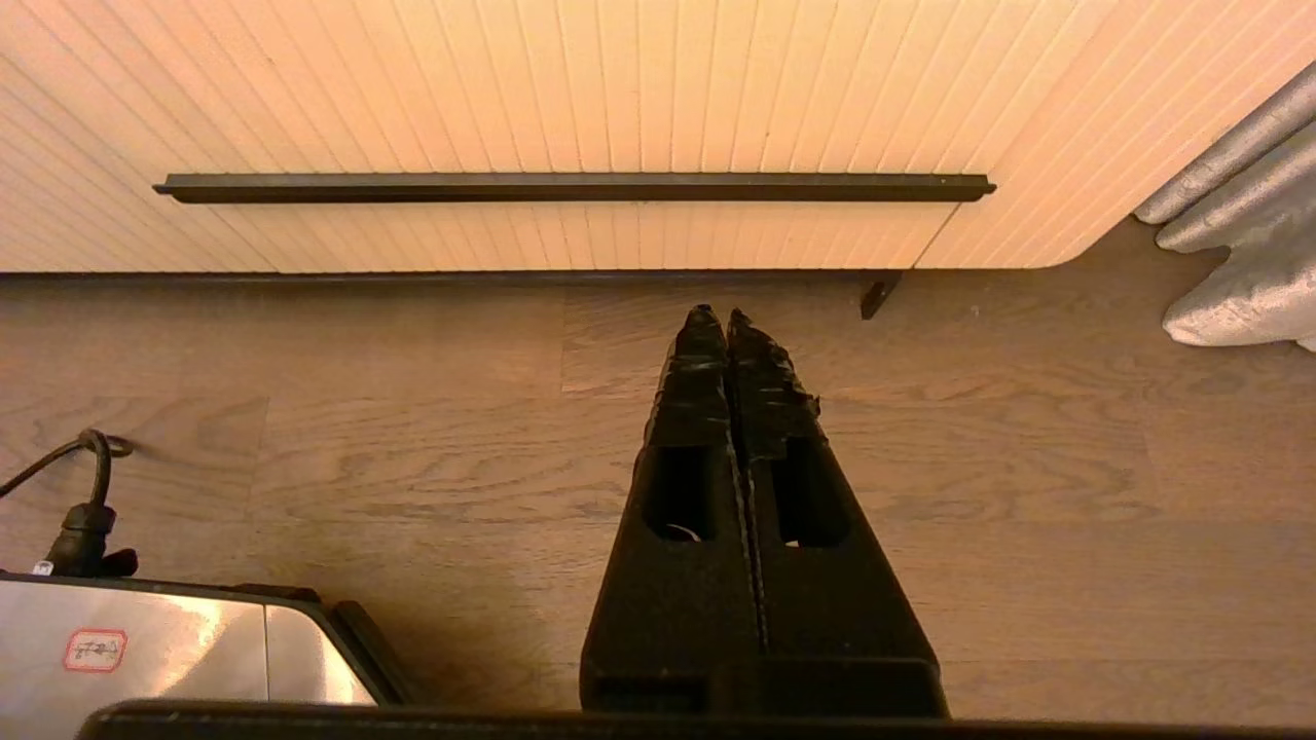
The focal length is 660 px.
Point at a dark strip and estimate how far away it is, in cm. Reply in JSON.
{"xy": [574, 187], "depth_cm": 47.0}
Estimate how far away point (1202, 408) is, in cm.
66.2
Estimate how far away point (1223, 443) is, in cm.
64.8
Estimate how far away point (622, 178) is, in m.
0.468
